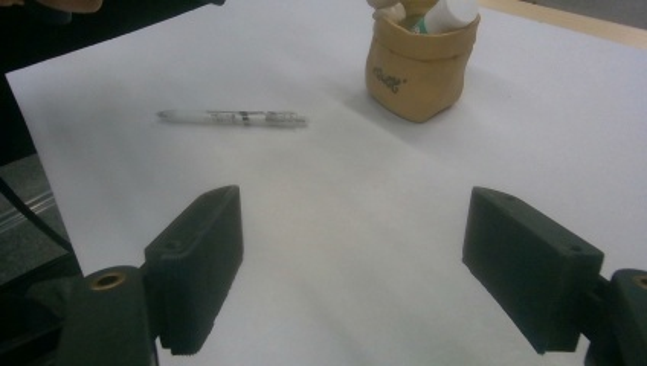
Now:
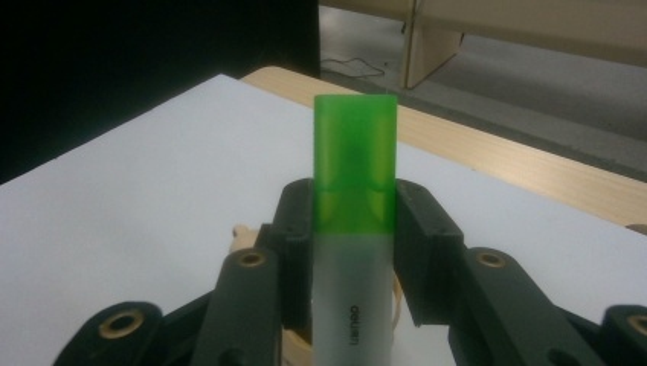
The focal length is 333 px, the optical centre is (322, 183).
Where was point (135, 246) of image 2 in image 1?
[264, 53]
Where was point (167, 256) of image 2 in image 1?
[289, 58]
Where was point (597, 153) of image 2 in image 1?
out of view
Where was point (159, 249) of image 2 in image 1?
[282, 54]
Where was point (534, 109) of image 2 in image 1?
hidden
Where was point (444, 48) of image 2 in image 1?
out of view
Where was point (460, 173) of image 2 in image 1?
[526, 24]
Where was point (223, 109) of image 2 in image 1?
out of view
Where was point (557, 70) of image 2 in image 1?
out of view
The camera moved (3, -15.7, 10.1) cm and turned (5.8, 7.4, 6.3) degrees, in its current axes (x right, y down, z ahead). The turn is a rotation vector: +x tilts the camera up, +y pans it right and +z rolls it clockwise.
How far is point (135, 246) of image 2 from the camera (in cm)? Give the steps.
Same point in image 1: (264, 53)
Lens distortion: small
With the camera's turn undone = (264, 53) rotated by (-5.8, -7.4, -6.3) degrees = (209, 96)
Disparity in y = 96 - 246 = -150 px
Pixels from centre = 96 - 183 = -87 px
Depth = (focal length * move down - pixels from centre * move ahead) / disparity = (333 * (-15.7) - (-87) * 10.1) / (-150) = (-5228.1 - (-878.7)) / (-150) = -4349.4 / (-150) = 29.0 cm
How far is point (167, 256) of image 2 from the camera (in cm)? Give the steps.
Same point in image 1: (289, 58)
Lens distortion: small
With the camera's turn undone = (289, 58) rotated by (-5.8, -7.4, -6.3) degrees = (235, 99)
Disparity in y = 99 - 256 = -157 px
Pixels from centre = 99 - 183 = -84 px
Depth = (focal length * move down - pixels from centre * move ahead) / disparity = (333 * (-15.7) - (-84) * 10.1) / (-157) = (-5228.1 - (-848.4)) / (-157) = -4379.7 / (-157) = 27.9 cm
